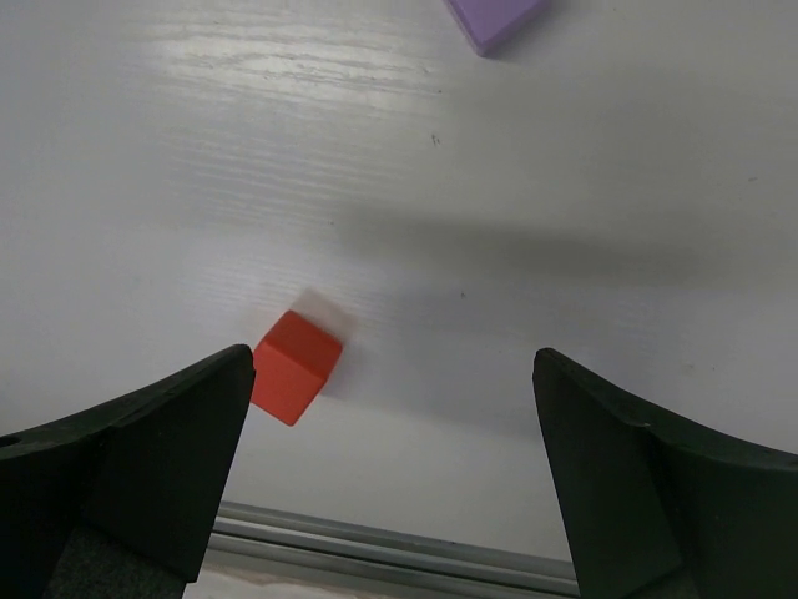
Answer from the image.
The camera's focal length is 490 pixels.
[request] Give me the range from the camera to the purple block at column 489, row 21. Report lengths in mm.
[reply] 140
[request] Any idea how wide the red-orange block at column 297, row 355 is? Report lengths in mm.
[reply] 29
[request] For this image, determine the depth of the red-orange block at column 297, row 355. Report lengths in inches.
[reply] 7.5
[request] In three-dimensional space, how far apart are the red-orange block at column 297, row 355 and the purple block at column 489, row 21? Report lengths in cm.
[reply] 13.3
